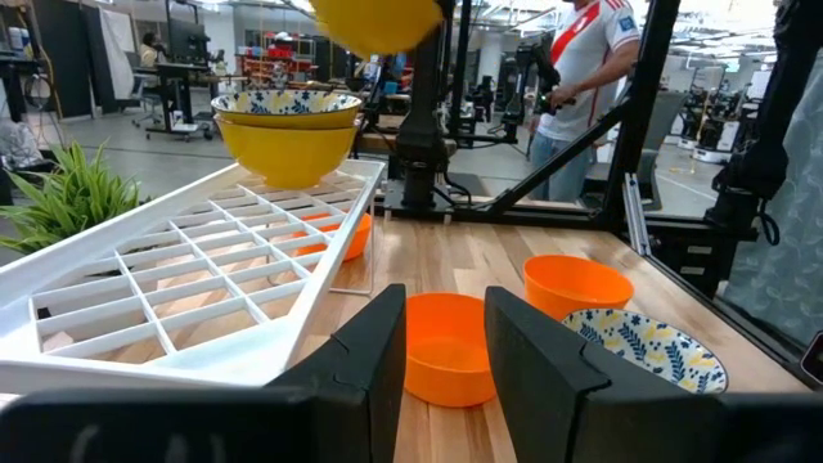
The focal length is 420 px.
how much to nudge the hand left or right for the patterned bowl @ column 652, row 345
Reply in plain English.
Just about 20.1 cm to the right.
Could you estimate how far the patterned bowl @ column 652, row 345 is from the camera? Reply in plain English.
About 36.8 cm from the camera.
Which vertical way does the arm shift, in its camera's picture, to aim straight at the patterned bowl @ column 652, row 345? Reply in plain English.
Looks like down.
